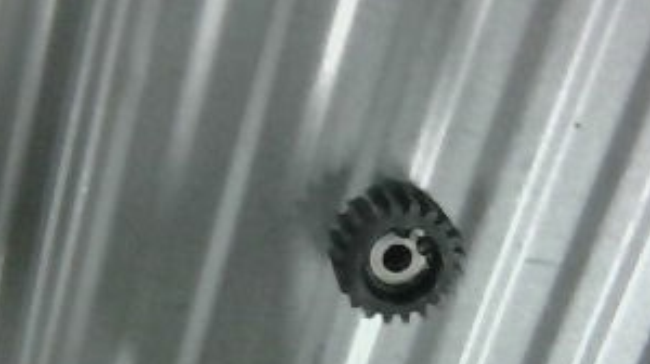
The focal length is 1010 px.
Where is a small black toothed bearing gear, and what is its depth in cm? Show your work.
Pixel: (397, 248)
Edge pixels: (354, 197), (431, 305)
Size in the image = sqrt((431 - 354)^2 + (305 - 197)^2) = 133 px
Actual size: about 2.2 cm
Depth = focal length * actual size / size in the image = 1010 * 2.2 / 133 = 16.7 cm
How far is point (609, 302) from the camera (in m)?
0.177
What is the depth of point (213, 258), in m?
0.174
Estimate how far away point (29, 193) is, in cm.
16.8
